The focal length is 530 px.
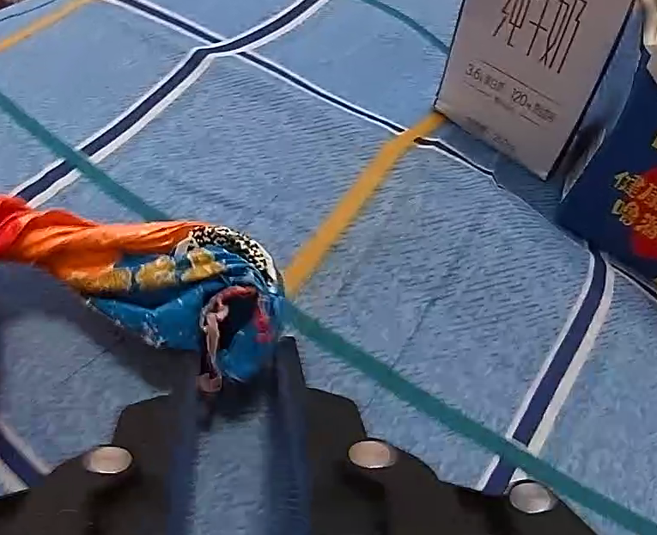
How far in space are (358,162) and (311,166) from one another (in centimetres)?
1.6

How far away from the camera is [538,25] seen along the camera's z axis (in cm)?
15.1

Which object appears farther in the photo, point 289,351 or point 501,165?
point 501,165

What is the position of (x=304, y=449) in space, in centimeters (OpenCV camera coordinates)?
(-0.3, 3.0, 8.5)

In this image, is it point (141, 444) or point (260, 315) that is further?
point (260, 315)

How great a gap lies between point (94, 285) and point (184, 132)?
72 millimetres

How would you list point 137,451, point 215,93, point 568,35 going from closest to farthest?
point 137,451, point 568,35, point 215,93

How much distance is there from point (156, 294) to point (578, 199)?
140 millimetres

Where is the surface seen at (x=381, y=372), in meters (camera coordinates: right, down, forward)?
(0.014, 0.026, 0.133)

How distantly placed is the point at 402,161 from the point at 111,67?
114 mm

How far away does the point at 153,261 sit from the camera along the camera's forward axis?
4.62 inches

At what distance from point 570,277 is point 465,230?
0.124 ft

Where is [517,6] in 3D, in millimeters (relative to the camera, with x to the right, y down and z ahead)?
(65, -82, 151)

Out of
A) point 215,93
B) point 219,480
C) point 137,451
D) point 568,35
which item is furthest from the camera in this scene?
point 215,93

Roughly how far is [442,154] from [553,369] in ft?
0.26

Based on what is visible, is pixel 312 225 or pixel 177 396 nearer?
pixel 177 396

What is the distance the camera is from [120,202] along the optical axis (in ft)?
0.49

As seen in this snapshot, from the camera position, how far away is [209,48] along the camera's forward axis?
7.58 inches

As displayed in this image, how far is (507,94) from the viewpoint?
17.4cm

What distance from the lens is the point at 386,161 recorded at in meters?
0.17

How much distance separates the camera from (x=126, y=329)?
128mm

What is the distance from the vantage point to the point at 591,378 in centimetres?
13.9

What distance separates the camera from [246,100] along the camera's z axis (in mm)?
179
